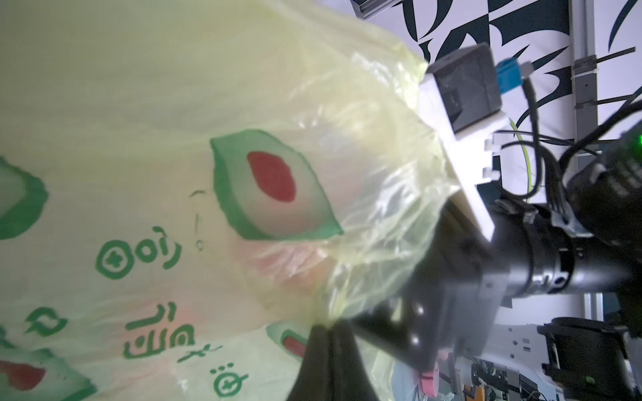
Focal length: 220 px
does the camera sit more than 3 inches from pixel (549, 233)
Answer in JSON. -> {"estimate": true}
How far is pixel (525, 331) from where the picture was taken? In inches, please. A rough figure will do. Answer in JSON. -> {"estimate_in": 13}
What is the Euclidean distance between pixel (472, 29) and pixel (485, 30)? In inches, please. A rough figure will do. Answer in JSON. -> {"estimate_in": 1}
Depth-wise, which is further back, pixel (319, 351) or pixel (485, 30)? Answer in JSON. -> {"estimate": "pixel (485, 30)"}
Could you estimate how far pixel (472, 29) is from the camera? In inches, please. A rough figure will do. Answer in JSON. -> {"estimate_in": 22}
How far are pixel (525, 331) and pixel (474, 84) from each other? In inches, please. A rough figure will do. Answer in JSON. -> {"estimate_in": 17}
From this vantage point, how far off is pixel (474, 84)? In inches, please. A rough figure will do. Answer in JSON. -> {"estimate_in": 3}
